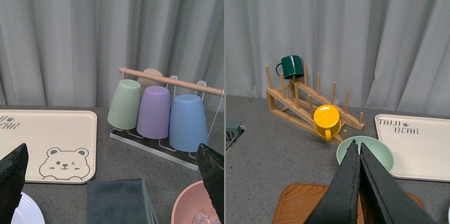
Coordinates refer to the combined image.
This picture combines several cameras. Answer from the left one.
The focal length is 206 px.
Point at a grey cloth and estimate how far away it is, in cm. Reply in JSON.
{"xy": [119, 200], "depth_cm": 38.9}
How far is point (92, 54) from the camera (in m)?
0.628
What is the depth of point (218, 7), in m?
0.552
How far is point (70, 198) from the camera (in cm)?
40.4
